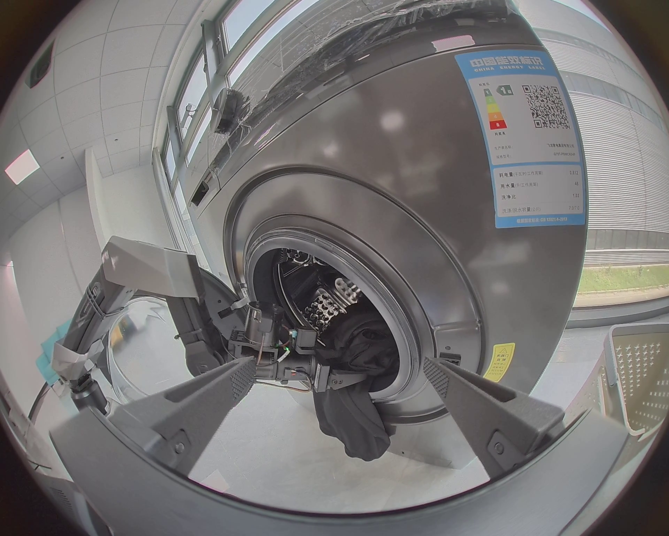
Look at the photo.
Question: Does the gap between the lens and point 311,220 exceed 300 mm? Reply YES or NO.
Answer: NO

Question: Point 459,230 is how far from the camera? [mm]
Answer: It's about 103 mm away.

Question: What's the as-the-crow-flies distance from point 368,416 to point 490,346? [mm]
Answer: It comes to 256 mm.

Question: please estimate depth for point 294,138
[mm]
Answer: Its depth is about 136 mm.

Question: Looking at this photo, is point 368,416 or point 234,146 farther from where the picture was taken?
Answer: Point 368,416 is more distant.

Question: How far away does point 490,346 sit from the point where this was shot? [mm]
Answer: Point 490,346 sits about 116 mm away.

Question: camera to point 459,195 distance pls
[mm]
Answer: The depth is 94 mm.

